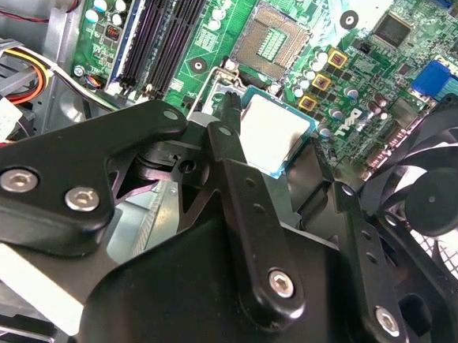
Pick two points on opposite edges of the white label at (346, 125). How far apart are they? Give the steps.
Physical span: about 2.5 cm
Edges: (338, 135), (359, 109)
Span in pixels = sqrt((359 - 338)^2 + (135 - 109)^2) = 33 px
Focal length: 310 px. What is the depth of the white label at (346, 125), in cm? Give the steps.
Distance = focal length * physical span / span in pixels = 310 * 2.5 / 33 = 23.5 cm
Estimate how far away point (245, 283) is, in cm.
6.2
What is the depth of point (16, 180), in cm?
6.1
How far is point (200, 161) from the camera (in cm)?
10.8
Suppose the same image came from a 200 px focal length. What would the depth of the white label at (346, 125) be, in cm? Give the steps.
Distance = focal length * physical span / span in pixels = 200 * 2.5 / 33 = 15.2 cm
